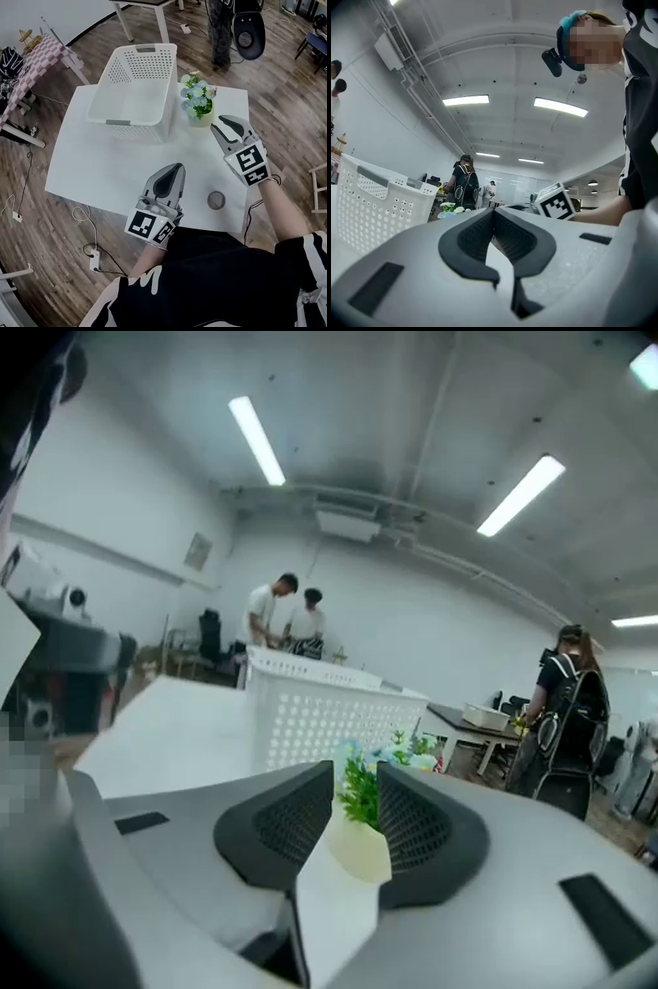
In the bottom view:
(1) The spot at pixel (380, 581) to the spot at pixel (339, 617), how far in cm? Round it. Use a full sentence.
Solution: The estimated distance from the spot at pixel (339, 617) to the spot at pixel (380, 581) is 86 centimeters.
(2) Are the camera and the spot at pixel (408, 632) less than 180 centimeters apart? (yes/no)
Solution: No
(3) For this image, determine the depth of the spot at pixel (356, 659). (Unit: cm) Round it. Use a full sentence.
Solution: The scene depth at the spot at pixel (356, 659) is 307 centimeters.
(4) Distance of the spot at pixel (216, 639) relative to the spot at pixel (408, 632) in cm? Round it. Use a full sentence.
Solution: As the crow flies, the spot at pixel (408, 632) to the spot at pixel (216, 639) is 320 centimeters.
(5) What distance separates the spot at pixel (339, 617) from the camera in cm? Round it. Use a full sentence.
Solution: Judging by eye, the spot at pixel (339, 617) is 308 centimeters from the camera.
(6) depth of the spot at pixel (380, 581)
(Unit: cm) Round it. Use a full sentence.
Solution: The scene depth at the spot at pixel (380, 581) is 294 centimeters.
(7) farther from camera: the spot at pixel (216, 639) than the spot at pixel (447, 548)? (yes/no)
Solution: Yes
